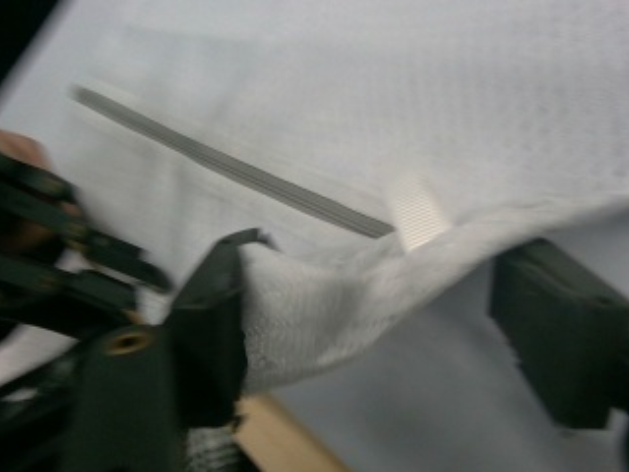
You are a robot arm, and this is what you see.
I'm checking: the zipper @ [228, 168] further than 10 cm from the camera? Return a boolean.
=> True
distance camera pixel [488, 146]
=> Roughly 15.9 cm.
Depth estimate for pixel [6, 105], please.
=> It's about 43.0 cm away.
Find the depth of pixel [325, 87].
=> 21.5 cm from the camera.
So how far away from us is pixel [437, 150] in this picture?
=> 17.0 cm, roughly.
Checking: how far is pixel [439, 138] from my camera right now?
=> 17.1 cm from the camera.
